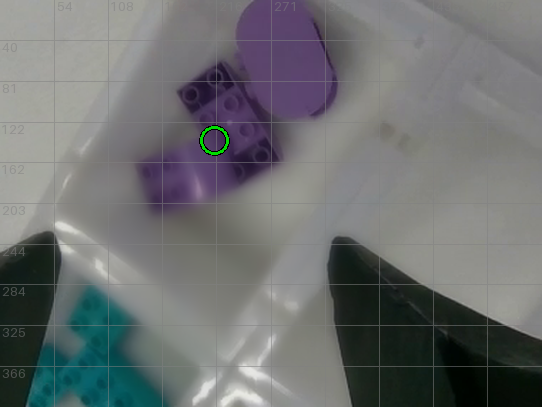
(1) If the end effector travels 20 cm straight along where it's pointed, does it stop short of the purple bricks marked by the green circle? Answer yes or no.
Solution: no
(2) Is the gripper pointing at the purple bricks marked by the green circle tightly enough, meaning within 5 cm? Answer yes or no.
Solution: no
